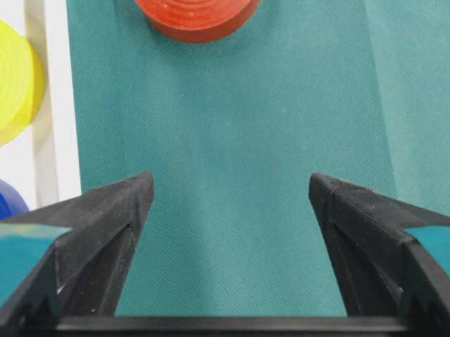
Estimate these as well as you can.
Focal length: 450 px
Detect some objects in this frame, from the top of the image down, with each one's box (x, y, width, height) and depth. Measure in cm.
- red round object: [136, 0, 124, 43]; 23.3 cm
- white tray: [0, 0, 81, 209]; 24.8 cm
- yellow round object: [0, 20, 45, 126]; 23.5 cm

